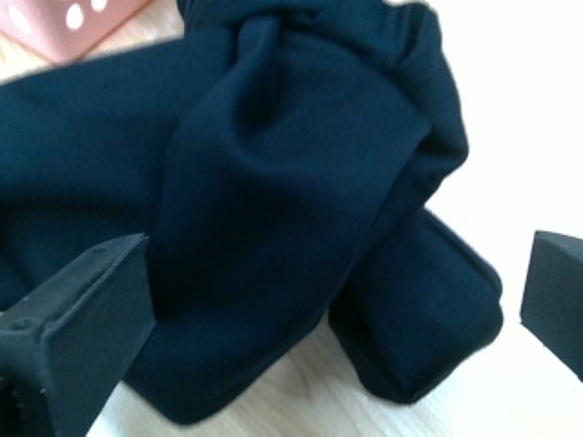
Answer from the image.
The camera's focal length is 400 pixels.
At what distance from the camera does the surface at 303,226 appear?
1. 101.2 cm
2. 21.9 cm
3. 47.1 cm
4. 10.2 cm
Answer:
4.
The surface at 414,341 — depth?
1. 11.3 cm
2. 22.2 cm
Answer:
1.
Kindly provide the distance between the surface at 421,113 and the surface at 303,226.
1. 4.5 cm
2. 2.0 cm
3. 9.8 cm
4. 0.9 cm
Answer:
1.
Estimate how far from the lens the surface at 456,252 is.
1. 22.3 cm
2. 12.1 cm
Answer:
2.
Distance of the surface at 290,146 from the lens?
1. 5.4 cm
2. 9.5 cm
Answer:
2.
